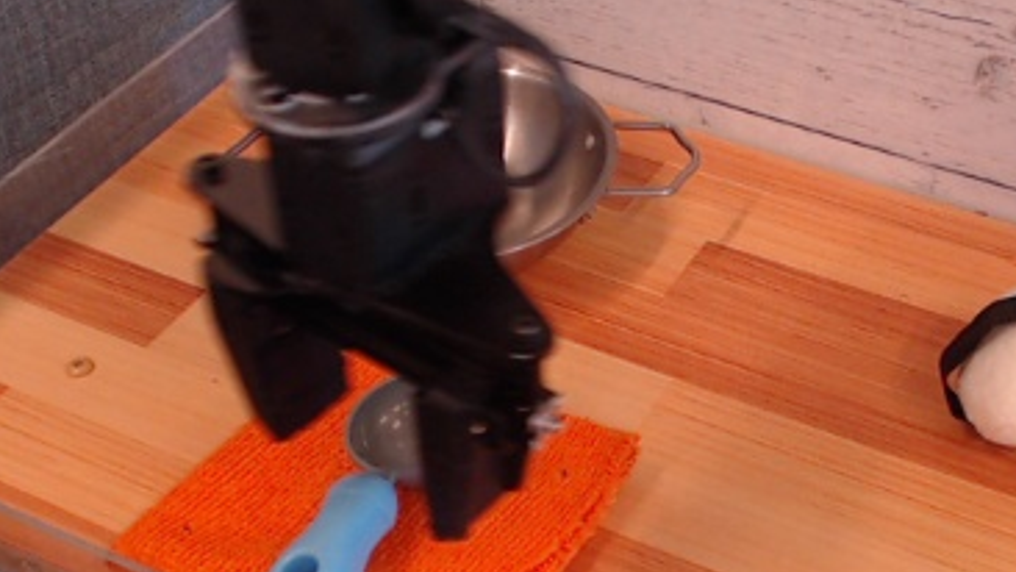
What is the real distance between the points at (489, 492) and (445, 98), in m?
0.10
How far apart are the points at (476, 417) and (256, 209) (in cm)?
7.0
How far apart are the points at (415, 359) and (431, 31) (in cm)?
7.8
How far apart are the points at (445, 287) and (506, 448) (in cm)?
5.1
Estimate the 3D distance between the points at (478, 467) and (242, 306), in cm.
6.8
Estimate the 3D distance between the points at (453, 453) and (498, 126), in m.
0.07
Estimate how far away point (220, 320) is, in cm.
39.1
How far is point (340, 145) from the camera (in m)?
0.33
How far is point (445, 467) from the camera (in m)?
0.37
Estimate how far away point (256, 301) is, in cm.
38.2
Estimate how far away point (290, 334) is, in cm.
40.0
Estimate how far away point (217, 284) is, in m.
0.38
